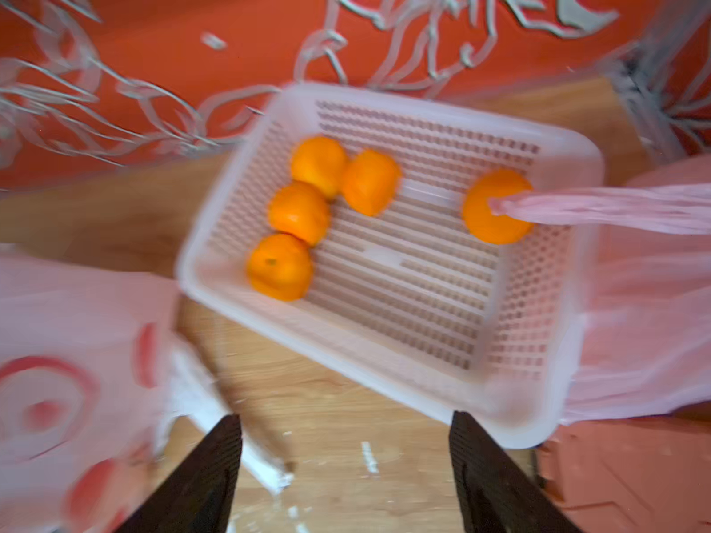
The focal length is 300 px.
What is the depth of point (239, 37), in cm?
38.5
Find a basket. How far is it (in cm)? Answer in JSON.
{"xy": [443, 317], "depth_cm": 33.8}
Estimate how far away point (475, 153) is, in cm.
33.4
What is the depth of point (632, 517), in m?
0.218
